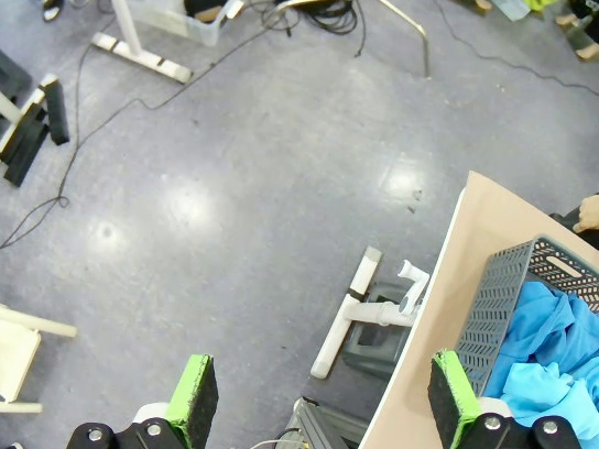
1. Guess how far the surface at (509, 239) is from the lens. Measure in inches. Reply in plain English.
The distance from the camera to the surface at (509, 239) is 24 in.
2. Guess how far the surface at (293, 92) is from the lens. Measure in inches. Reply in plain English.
The distance from the camera to the surface at (293, 92) is 61 in.
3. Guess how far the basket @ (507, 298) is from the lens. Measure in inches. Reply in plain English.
The distance from the camera to the basket @ (507, 298) is 19 in.
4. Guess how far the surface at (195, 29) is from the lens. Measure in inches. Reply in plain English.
The distance from the camera to the surface at (195, 29) is 57 in.
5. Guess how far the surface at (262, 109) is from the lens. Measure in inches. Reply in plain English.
The distance from the camera to the surface at (262, 109) is 60 in.
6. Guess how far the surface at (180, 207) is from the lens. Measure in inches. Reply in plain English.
The distance from the camera to the surface at (180, 207) is 56 in.
